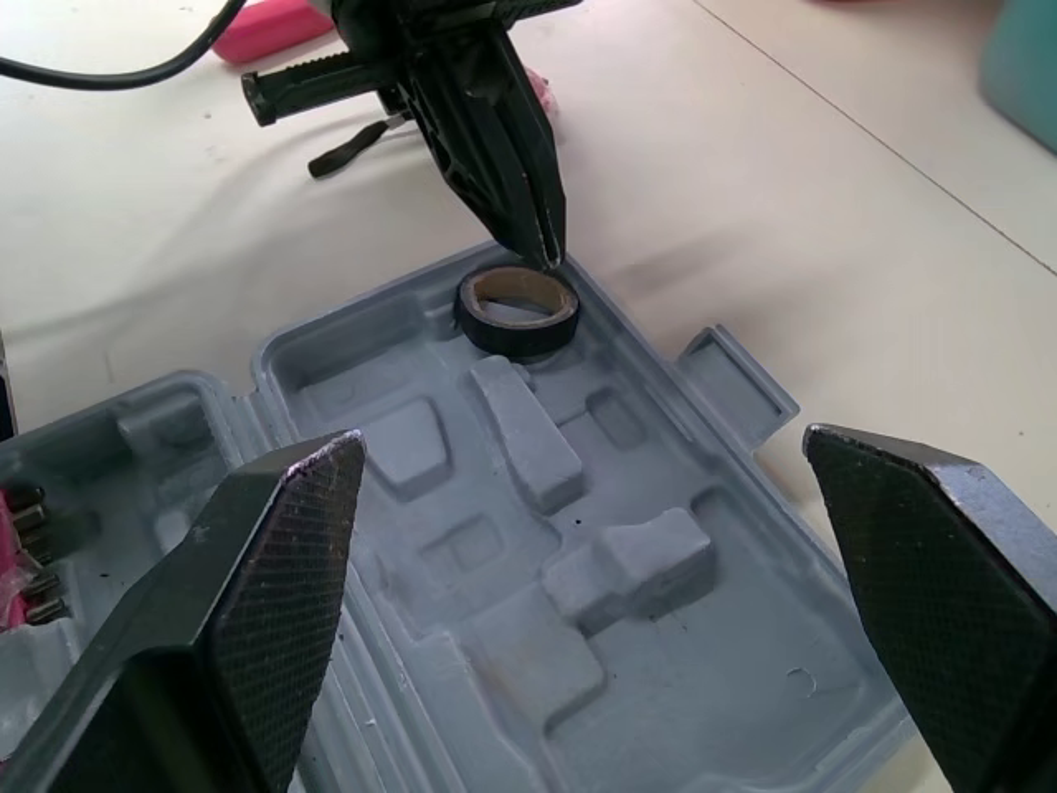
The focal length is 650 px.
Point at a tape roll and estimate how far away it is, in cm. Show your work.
Location: (516, 306)
Edge pixels: (456, 294), (575, 328)
Size in the image = sqrt((575 - 456)^2 + (328 - 294)^2) = 124 px
Physical size: about 4.5 cm
Depth = focal length * physical size / size in the image = 650 * 4.5 / 124 = 23.6 cm
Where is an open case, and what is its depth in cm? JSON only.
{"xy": [694, 694], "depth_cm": 17.3}
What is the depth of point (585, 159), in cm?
30.1
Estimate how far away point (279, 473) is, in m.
0.075
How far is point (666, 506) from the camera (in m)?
0.199
